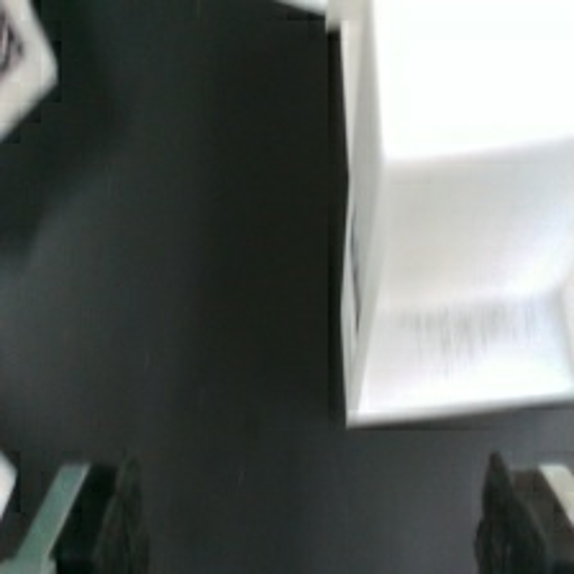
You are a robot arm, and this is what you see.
What depth does the camera see the surface at column 503, row 285 at (m)?
=> Roughly 0.174 metres from the viewpoint.
camera distance: the surface at column 413, row 511 less than the surface at column 334, row 265? Write 1 for yes and 0 for no.
=> 1
Does the surface at column 175, row 96 lie beyond 0.15 metres of the camera? Write 1 for yes and 0 for no.
=> 1
depth of the surface at column 308, row 65
(in m)
=> Approximately 0.220 metres.
Depth ordering question: the surface at column 208, row 500 in front of the surface at column 62, row 267 relative to the camera? Write 1 for yes and 0 for no.
=> 1
How much distance lies between the surface at column 208, row 500 and the surface at column 175, row 96, point to point (m)?
=> My estimate is 0.123 metres.
